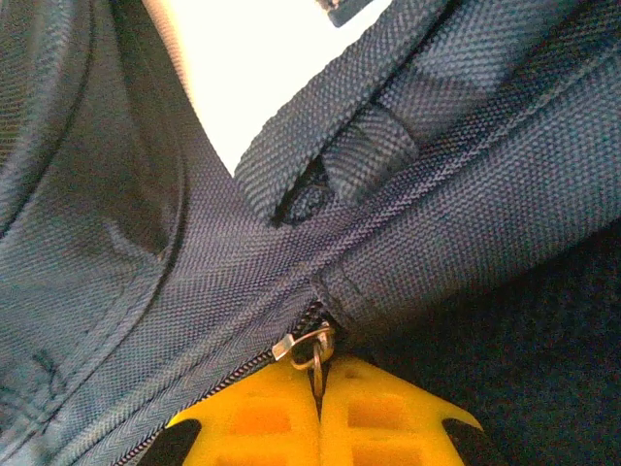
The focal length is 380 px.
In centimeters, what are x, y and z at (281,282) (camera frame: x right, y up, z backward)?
(-0.6, -1.0, -8.3)

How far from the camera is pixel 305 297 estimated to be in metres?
0.082

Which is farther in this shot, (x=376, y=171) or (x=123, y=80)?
(x=123, y=80)

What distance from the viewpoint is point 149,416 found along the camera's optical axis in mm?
98

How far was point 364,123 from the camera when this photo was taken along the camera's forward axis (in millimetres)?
70

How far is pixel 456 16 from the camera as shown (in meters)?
0.063

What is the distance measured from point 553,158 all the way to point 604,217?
15mm

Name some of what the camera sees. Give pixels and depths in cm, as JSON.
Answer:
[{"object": "bag", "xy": [146, 291], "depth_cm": 9.6}]

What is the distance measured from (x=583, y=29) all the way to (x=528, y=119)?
0.050ft

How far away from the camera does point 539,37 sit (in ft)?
0.203

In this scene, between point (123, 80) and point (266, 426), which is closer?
point (266, 426)

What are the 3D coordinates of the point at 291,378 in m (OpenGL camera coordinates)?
(-0.004, -0.028, -0.077)

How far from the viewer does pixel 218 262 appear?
0.088 meters

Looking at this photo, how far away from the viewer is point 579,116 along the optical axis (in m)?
0.065

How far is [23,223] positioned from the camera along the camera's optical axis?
97 mm

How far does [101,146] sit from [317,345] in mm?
78

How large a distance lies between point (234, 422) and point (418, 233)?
0.155 ft

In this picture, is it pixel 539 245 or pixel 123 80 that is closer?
pixel 539 245
